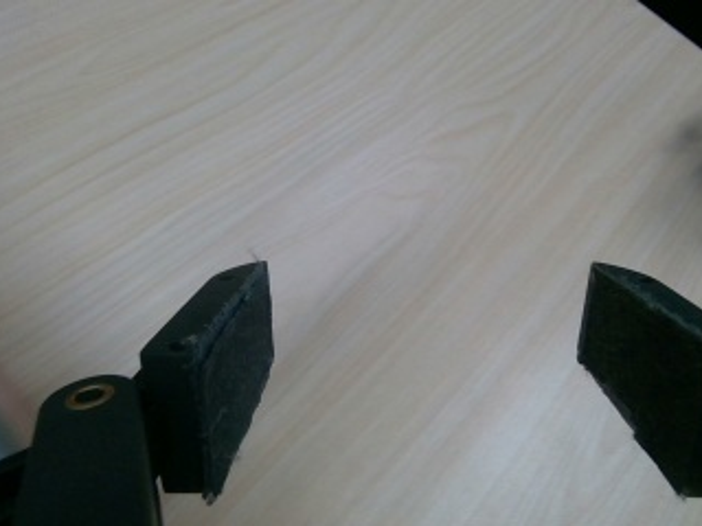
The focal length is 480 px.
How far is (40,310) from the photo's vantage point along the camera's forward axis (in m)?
0.23

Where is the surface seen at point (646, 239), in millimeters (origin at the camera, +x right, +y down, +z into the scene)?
(196, -15, 300)

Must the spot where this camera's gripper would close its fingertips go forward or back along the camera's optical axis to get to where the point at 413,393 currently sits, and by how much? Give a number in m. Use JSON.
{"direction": "forward", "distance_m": 0.123}

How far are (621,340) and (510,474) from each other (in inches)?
6.72

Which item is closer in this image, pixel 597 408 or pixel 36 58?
pixel 597 408

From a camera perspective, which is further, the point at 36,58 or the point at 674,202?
the point at 674,202

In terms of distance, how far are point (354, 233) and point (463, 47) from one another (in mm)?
185

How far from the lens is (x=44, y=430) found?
62mm

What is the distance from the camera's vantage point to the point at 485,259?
27.4 cm

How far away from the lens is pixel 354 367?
236 millimetres

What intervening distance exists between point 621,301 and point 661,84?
38.4cm

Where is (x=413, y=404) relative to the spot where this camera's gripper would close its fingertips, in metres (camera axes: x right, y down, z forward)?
(0.013, 0.062, 0.121)

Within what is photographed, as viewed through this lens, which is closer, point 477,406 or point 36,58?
point 477,406

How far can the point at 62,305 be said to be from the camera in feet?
0.75

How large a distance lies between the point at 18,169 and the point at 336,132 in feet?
0.55

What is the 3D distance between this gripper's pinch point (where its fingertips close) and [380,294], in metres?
0.14

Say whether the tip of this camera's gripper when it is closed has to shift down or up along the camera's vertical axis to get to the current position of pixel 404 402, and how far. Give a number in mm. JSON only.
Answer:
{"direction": "down", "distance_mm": 61}

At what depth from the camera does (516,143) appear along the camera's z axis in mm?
317

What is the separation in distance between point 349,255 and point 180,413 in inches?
7.64

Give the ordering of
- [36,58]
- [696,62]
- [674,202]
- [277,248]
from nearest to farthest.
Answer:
[277,248], [36,58], [674,202], [696,62]

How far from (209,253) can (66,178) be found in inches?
3.28

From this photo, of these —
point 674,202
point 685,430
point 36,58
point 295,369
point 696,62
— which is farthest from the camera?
point 696,62

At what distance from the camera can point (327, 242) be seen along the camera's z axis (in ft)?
0.86

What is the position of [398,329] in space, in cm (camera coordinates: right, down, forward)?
(2.5, 3.5, 24.8)

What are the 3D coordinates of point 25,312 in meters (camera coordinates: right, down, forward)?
(-0.147, 0.022, 0.226)

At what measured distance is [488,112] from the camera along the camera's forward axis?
324mm

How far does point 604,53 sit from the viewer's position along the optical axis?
37.4 centimetres
